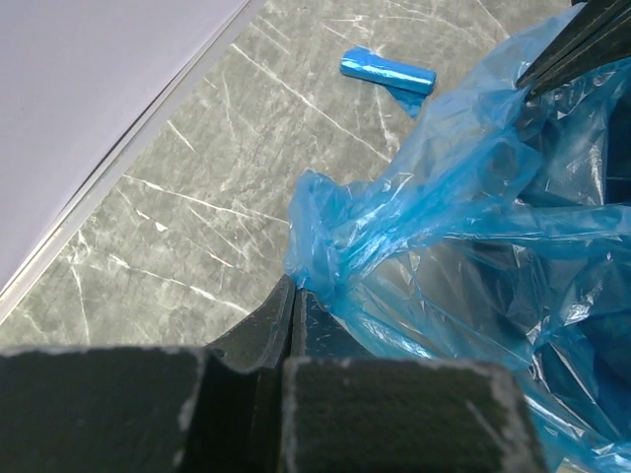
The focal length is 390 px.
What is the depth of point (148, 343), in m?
0.406
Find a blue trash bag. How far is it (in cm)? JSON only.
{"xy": [452, 216], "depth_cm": 15.2}
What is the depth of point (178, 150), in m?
0.492
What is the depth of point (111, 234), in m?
0.457
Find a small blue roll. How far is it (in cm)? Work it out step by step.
Location: (360, 63)
Endpoints: (343, 58), (434, 84)
Size in pixels = √((434 - 343)² + (84 - 58)²) = 95 px
Real size ≈ 12.0 cm
Distance from the camera = focal length × real size / size in pixels = 390 × 12.0 / 95 = 49.3 cm
